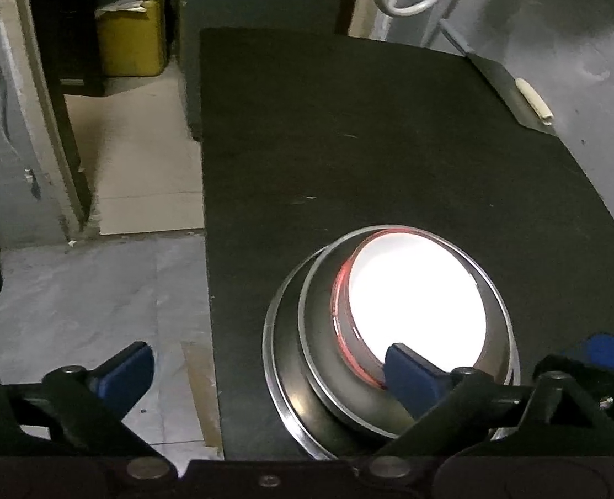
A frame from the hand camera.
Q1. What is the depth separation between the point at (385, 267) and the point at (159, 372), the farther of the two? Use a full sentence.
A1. Measured from the camera, the point at (159, 372) sits behind the point at (385, 267) by 28.6in.

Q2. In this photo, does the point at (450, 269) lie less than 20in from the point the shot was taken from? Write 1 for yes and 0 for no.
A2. 1

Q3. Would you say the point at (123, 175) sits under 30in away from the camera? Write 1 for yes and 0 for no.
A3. 0

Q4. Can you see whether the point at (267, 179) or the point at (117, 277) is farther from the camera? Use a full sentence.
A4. For the point at (267, 179) versus the point at (117, 277), the deeper object is the point at (117, 277).

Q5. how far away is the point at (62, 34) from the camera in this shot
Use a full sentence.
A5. The point at (62, 34) appears at a camera distance of 46.9in.

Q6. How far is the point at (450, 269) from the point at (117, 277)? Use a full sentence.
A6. The distance of the point at (450, 269) from the point at (117, 277) is about 40.6in.

